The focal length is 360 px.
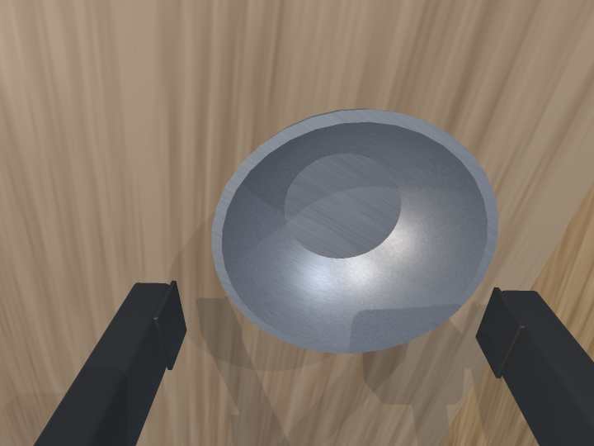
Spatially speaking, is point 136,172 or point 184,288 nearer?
point 136,172

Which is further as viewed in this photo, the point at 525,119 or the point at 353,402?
the point at 353,402

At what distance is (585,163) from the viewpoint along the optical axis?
4.97 inches

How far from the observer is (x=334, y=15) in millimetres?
105

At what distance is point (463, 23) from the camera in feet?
0.348

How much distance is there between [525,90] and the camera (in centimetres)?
11.5

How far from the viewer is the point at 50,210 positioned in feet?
0.450

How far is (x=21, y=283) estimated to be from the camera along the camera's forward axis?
0.154 m

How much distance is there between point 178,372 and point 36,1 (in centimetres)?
16.0

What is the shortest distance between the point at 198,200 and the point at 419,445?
0.622ft

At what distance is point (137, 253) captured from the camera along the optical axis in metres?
0.146

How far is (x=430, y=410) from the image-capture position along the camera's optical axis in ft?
0.632

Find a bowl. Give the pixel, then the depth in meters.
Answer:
[355,231], 0.136 meters

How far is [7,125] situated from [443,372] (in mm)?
210

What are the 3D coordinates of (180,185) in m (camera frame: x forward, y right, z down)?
(0.132, -0.043, -0.014)

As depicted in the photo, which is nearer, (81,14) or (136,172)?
(81,14)

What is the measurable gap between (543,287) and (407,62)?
114 millimetres

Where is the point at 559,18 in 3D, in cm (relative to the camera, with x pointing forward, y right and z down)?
(10.5, 7.7, -6.0)
